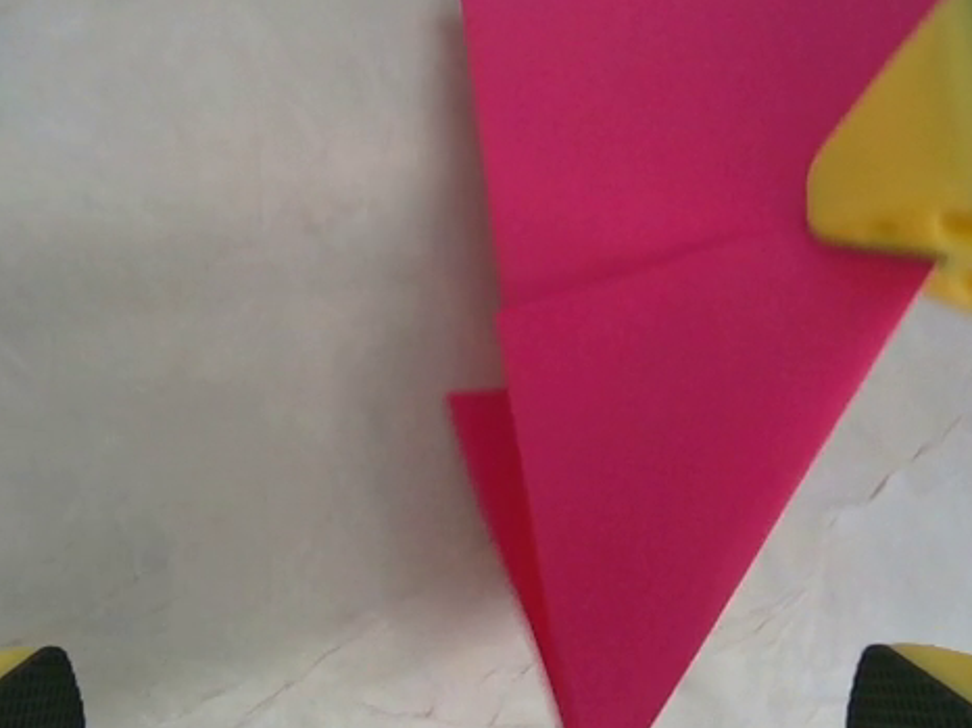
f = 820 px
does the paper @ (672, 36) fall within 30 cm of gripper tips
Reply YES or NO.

YES

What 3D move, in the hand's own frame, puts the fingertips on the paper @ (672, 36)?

4.6 cm right, 6.2 cm up and 12.1 cm forward

